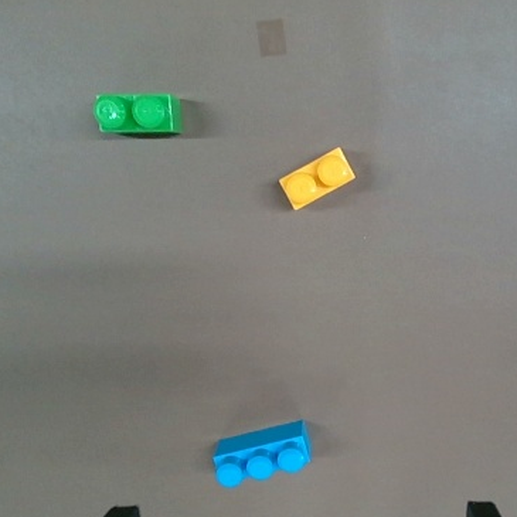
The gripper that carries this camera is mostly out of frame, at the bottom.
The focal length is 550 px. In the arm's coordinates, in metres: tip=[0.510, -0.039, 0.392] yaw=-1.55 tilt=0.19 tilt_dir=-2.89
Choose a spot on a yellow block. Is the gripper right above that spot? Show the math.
Yellow block: pixel (313, 180)
Where the gripper would land: (312, 262)
Error right in the picture ≈ 0.004 m
Error up in the picture ≈ 0.082 m
Picture right, in the arm's axes = (cos(yaw), sin(yaw)) = (cos(-1.55), sin(-1.55)) = (0.021, -1.000)
Picture up, in the arm's axes = (-sin(yaw), cos(yaw)) = (1.000, 0.021)
Move = error right × picture right + error up × picture up = 0.004 × (0.021, -1.000) + 0.082 × (1.000, 0.021) = (0.082, -0.002) m
New position = tip + move = (0.510, -0.039) + (0.082, -0.002) = (0.592, -0.041) m
Length of the move = √(0.082² + (-0.002)²) = 0.082 m
Lined up (within 0.02 m)? 0.082 ≥ 0.02, so no
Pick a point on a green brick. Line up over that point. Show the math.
Green brick: pixel (121, 112)
Where the gripper would land: (312, 262)
Error right in the picture ≈ -0.154 m
Error up in the picture ≈ 0.141 m
Picture right, in the arm's axes = (cos(yaw), sin(yaw)) = (cos(-1.55), sin(-1.55)) = (0.021, -1.000)
Picture up, in the arm's axes = (-sin(yaw), cos(yaw)) = (1.000, 0.021)
Move = error right × picture right + error up × picture up = -0.154 × (0.021, -1.000) + 0.141 × (1.000, 0.021) = (0.138, 0.157) m
New position = tip + move = (0.510, -0.039) + (0.138, 0.157) = (0.648, 0.118) m
Length of the move = √(0.138² + 0.157²) = 0.209 m
Lined up already (within 0.02 m)? 0.209 ≥ 0.02, so no
